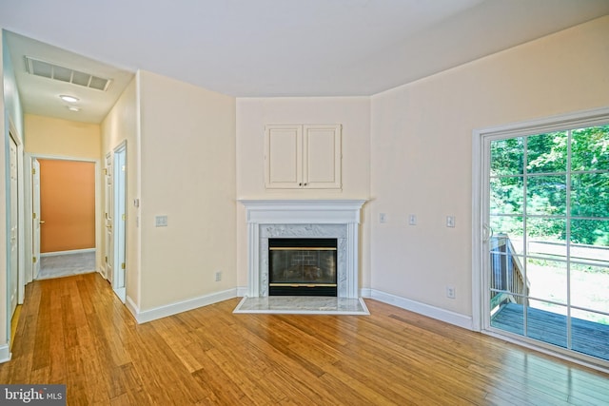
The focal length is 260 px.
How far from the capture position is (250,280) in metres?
3.54

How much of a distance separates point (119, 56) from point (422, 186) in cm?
344

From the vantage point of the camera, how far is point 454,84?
2773 mm

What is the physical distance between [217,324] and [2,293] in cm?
177

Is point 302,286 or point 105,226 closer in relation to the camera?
point 302,286

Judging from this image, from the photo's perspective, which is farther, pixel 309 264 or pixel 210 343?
pixel 309 264

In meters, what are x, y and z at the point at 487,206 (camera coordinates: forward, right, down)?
(2.64, 1.84, 0.04)

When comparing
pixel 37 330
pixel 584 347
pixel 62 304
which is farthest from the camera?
pixel 62 304

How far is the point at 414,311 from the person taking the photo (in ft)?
10.2

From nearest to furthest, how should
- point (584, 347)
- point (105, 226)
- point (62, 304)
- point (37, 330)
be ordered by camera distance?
point (584, 347)
point (37, 330)
point (62, 304)
point (105, 226)

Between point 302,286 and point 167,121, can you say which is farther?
point 302,286

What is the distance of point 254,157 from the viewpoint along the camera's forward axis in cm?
357

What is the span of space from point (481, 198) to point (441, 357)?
1.56 m

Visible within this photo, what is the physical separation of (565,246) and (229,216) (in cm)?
349

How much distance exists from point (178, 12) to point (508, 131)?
2.99 m

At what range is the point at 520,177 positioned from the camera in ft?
8.12

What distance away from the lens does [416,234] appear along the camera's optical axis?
3113 mm

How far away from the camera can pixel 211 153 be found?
3.37 m

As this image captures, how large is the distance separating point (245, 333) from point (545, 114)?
11.0 ft

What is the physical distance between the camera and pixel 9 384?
1.87 m

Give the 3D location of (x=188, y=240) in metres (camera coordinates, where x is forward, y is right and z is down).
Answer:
(3.19, -1.40, 0.45)

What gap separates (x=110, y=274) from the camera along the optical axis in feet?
13.5

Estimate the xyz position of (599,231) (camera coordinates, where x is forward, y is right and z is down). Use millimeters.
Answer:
(2080, 2338, 226)
